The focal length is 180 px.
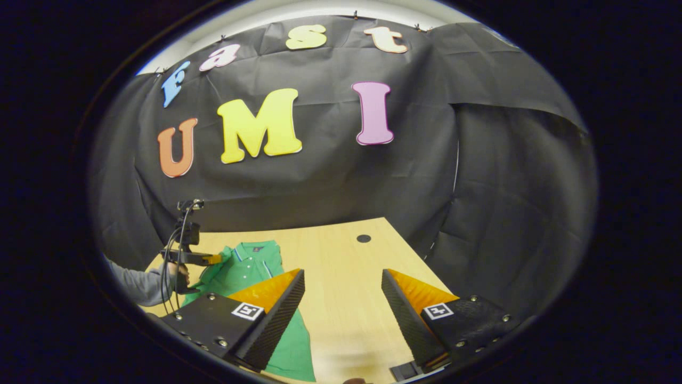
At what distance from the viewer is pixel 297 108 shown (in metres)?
0.590

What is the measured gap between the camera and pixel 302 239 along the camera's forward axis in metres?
0.665

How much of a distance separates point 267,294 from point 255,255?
55.1 centimetres

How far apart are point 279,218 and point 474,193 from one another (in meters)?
0.961

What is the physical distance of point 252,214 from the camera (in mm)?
693

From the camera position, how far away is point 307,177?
0.684 metres

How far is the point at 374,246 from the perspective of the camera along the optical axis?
23.31 inches

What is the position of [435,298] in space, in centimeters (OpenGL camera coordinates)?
(6.3, -7.8, -8.2)

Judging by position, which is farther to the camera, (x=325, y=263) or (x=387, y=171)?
(x=387, y=171)

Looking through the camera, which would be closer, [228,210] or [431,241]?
[228,210]

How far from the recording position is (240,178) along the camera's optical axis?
0.629 metres

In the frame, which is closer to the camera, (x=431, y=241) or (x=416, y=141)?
(x=416, y=141)

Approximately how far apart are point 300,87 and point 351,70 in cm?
24.3

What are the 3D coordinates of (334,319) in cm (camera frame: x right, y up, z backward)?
(-1.7, -33.1, -30.7)

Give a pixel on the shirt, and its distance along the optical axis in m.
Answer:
(250, 261), 0.506 m

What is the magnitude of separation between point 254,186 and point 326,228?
37.2cm

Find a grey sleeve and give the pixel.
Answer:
(133, 282)

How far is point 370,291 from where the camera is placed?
0.393 meters

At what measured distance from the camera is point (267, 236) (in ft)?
2.240
